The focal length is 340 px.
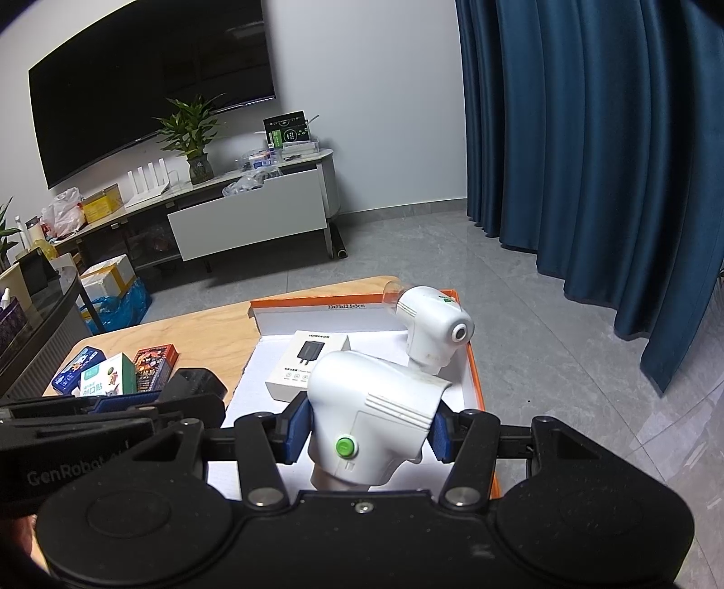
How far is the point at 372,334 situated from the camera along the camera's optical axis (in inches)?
14.28

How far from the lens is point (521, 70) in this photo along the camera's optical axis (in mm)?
887

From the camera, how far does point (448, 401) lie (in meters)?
0.28

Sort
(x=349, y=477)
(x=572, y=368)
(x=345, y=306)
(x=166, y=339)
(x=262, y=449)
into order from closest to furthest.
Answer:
(x=262, y=449), (x=349, y=477), (x=345, y=306), (x=166, y=339), (x=572, y=368)

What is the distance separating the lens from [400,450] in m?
0.11

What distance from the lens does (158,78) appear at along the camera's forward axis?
3.402ft

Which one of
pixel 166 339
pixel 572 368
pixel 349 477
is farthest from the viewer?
pixel 572 368

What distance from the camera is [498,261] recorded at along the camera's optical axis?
4.205ft

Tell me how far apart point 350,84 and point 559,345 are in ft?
4.59

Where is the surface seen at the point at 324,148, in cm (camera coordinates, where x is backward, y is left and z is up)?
(-148.4, 19.7, 82.1)

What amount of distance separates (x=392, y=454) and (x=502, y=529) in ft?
0.24

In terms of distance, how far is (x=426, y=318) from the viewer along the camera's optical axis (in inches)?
10.30

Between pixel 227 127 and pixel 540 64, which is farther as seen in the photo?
pixel 227 127

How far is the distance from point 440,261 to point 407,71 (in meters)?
0.95

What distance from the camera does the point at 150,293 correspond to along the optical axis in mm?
1415

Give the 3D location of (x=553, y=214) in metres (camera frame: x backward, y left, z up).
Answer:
(-1.026, -0.670, 0.368)

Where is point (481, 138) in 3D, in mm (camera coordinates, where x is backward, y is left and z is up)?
(-1317, -531, 818)

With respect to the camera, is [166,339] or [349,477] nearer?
[349,477]

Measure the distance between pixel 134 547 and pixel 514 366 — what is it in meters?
0.90

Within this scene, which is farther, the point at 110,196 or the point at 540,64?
the point at 110,196

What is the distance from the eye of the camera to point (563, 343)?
85.5 centimetres

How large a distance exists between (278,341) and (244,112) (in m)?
1.44

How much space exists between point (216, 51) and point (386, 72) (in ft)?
2.63
